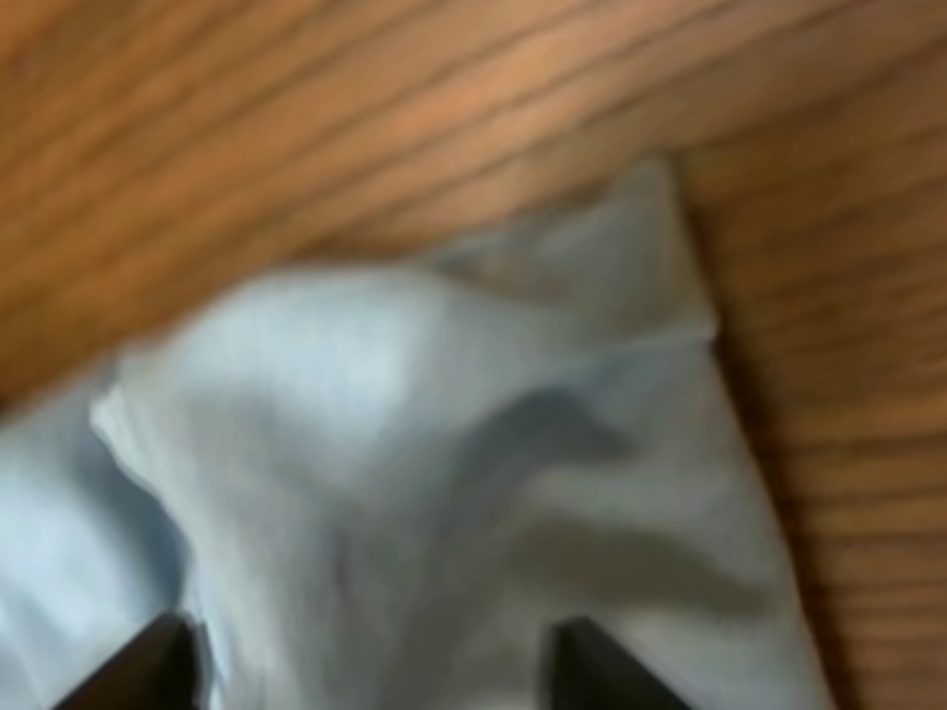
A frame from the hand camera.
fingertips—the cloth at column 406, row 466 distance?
Roughly 7.3 centimeters.
